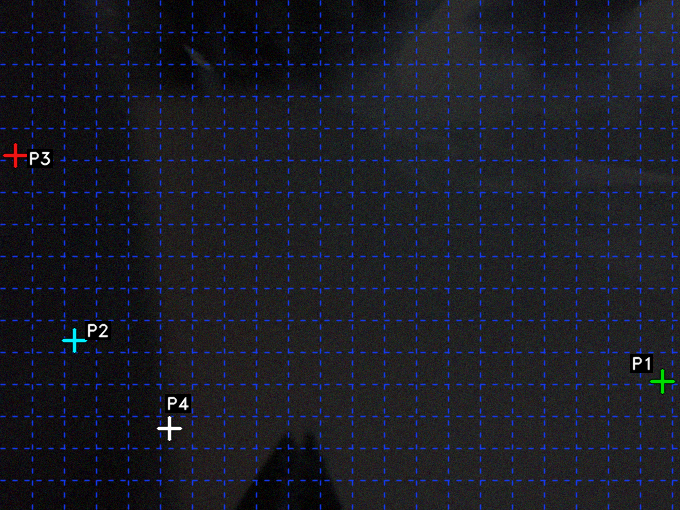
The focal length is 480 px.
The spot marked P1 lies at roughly 488mm from the camera.
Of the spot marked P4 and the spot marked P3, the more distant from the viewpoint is the spot marked P4.
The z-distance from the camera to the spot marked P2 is 482mm.
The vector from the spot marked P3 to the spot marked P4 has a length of 310mm.
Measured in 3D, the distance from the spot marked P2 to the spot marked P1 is 589mm.
